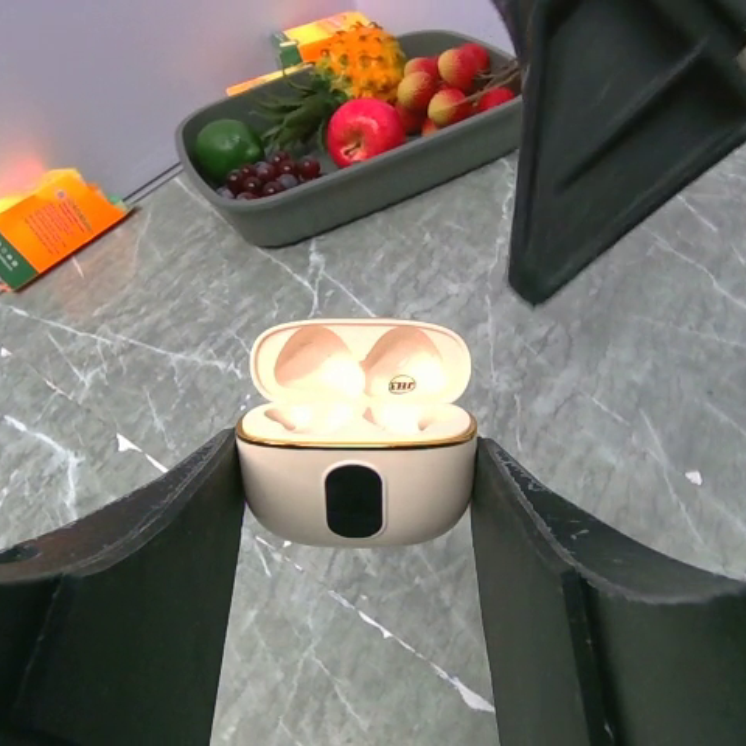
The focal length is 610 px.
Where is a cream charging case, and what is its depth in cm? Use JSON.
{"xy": [356, 457], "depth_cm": 12.6}
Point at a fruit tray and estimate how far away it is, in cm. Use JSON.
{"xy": [333, 201], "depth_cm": 55.3}
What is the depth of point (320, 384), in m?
0.154
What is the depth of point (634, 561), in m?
0.077
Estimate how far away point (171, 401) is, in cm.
46.9
